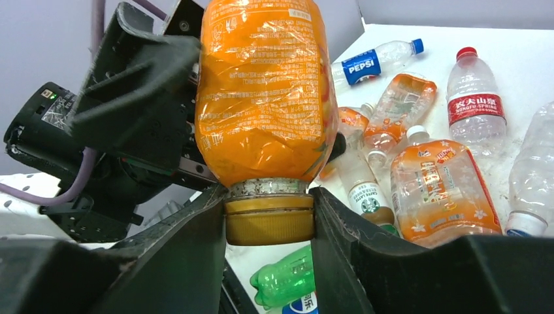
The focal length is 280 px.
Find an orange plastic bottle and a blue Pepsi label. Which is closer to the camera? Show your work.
Orange plastic bottle: at (266, 122), depth ~ 11.2 cm
Blue Pepsi label: at (360, 67), depth ~ 62.7 cm
Compare the depths: 11.2 < 62.7
Answer: orange plastic bottle
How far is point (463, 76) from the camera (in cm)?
46.0
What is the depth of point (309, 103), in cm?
11.7
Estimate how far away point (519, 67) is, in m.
0.48
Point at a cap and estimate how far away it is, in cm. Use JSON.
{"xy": [526, 225], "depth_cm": 29.8}
